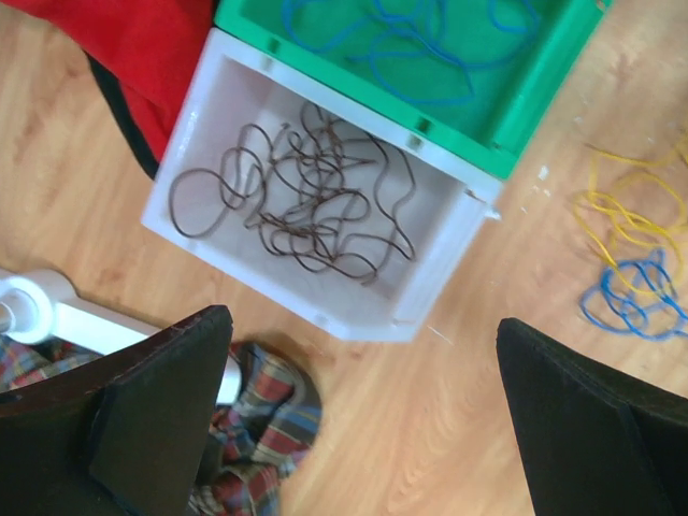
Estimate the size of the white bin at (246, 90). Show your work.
Real span ~ 18.4 cm
Edges: (174, 128), (449, 274)
Span in the image = sqrt((449 - 174)**2 + (274 - 128)**2) = 311 px
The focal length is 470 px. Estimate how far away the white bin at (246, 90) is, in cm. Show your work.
Distance = focal length * real span / span in the image = 470 * 18.4 / 311 = 27.8 cm
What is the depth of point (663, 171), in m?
0.291
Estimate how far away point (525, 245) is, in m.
0.316
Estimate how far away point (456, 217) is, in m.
0.277
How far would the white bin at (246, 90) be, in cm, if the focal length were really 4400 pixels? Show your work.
Distance = focal length * real span / span in the image = 4400 * 18.4 / 311 = 260.3 cm
